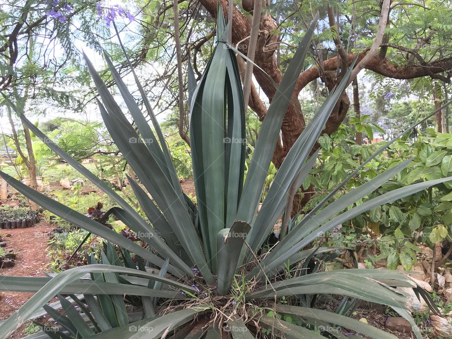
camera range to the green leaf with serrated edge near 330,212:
166 cm
